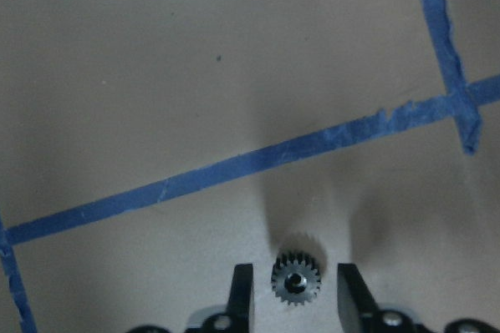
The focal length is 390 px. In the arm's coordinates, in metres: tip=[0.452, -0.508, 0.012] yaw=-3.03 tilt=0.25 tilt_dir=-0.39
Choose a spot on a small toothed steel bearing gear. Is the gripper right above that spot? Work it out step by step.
Small toothed steel bearing gear: pixel (296, 280)
Going straight down, the gripper lands at: (299, 277)
Gap right in the picture: about -0.002 m
Gap up in the picture: about -0.002 m
Picture right, in the arm's axes = (cos(yaw), sin(yaw)) = (cos(-3.03), sin(-3.03)) = (-0.994, -0.111)
Picture up, in the arm's axes = (-sin(yaw), cos(yaw)) = (0.111, -0.994)
Move = gap right * picture right + gap up * picture up = -0.002 * (-0.994, -0.111) + (-0.002) * (0.111, -0.994) = (0.002, 0.002) m
Goal = tip + move = (0.452, -0.508) + (0.002, 0.002) = (0.454, -0.506) m
Length of the move = sqrt(0.002^2 + 0.002^2) = 0.003 m
Lined up (within 0.02 m)? 0.003 < 0.02, so yes
